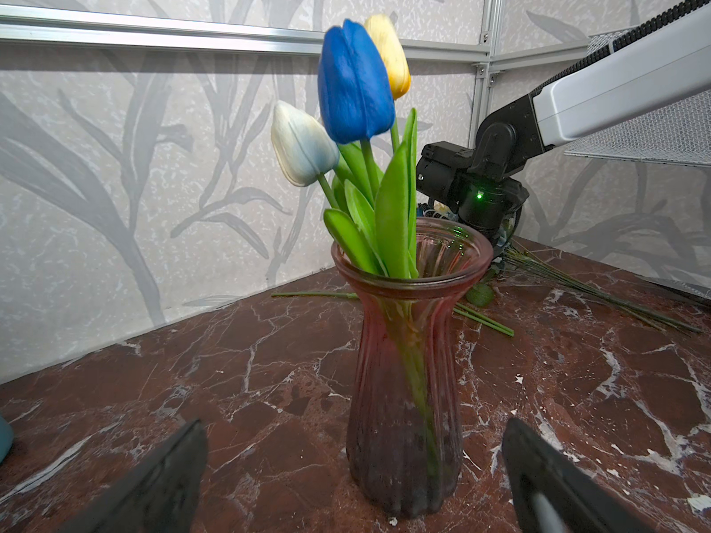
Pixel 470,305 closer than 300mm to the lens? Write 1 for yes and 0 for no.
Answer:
0
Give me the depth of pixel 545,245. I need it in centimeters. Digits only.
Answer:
69.4
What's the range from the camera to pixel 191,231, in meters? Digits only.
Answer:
0.514
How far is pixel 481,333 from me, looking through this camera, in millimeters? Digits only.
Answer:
446
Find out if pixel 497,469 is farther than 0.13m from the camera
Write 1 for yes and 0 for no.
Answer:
1
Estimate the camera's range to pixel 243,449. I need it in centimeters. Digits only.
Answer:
31.0
